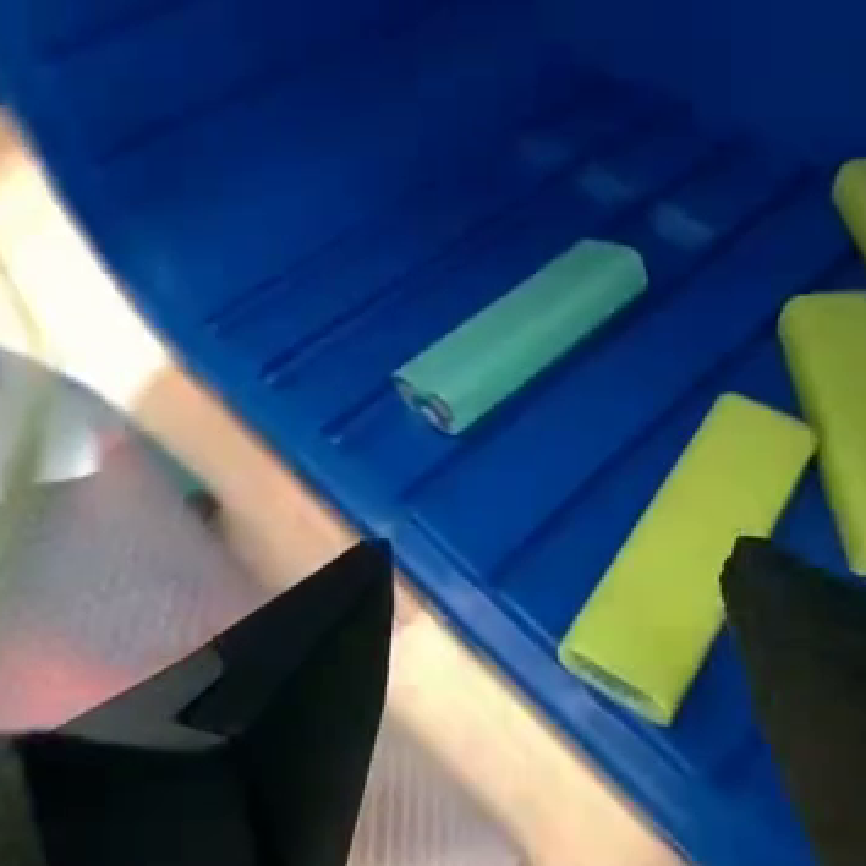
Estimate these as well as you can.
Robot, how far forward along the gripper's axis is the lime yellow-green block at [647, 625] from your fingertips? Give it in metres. 0.056 m
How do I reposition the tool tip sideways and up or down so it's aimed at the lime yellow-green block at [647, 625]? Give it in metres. right by 0.023 m / down by 0.045 m
